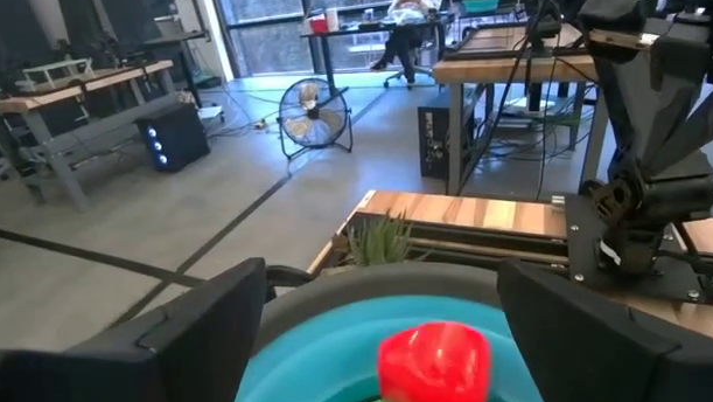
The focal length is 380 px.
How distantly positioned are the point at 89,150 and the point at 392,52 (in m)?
2.781

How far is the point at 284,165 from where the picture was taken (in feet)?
9.813

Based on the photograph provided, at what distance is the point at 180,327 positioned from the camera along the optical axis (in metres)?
0.063

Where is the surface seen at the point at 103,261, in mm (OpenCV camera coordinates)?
(-1472, 350, 2165)

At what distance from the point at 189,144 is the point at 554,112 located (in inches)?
110.95

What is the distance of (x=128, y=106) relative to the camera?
10.179 feet

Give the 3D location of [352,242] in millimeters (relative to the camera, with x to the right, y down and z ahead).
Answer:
(-4, 48, 433)

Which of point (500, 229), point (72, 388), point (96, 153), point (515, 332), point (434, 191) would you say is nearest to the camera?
point (72, 388)

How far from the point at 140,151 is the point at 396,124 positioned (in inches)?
92.36

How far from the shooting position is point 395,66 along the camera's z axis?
13.673 ft

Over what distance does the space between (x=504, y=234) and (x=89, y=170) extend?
357.2 centimetres

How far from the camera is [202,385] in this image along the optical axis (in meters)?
0.069

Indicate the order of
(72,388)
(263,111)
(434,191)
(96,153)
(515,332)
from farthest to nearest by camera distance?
(263,111) → (96,153) → (434,191) → (515,332) → (72,388)

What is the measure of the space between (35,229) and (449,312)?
11.050ft

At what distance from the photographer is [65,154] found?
2.738 meters

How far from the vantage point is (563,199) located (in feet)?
1.954

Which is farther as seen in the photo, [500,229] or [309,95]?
[309,95]

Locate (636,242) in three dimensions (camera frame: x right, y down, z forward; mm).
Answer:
(311, 46, 416)

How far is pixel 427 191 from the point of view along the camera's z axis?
7.667 feet

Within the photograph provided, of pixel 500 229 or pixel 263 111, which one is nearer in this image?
pixel 500 229

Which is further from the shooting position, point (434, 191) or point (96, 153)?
point (96, 153)

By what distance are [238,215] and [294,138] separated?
902 millimetres

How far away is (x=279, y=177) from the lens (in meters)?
2.810
